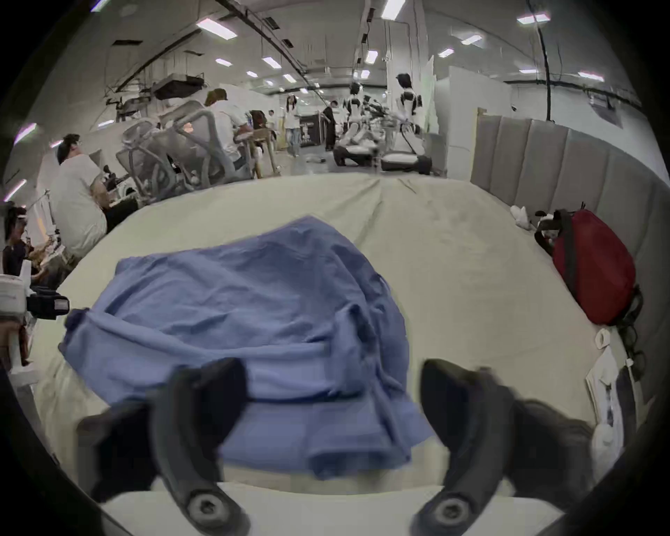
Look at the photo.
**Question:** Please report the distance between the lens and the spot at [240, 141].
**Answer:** 1178 millimeters, roughly.

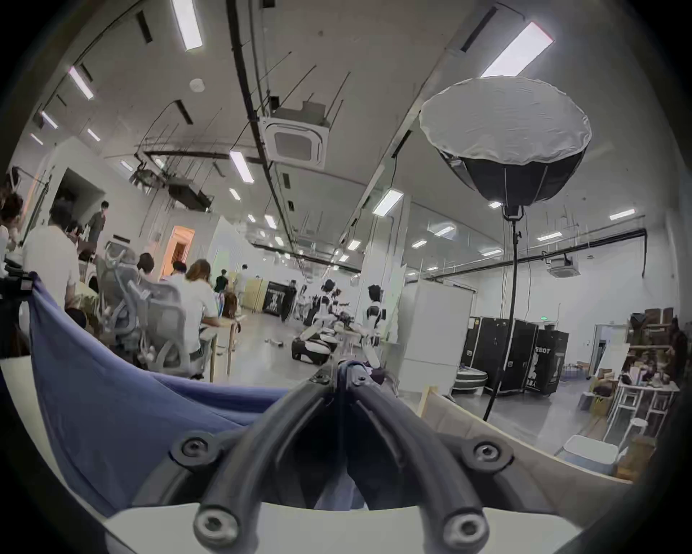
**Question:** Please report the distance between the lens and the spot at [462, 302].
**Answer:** 2863 millimeters, roughly.

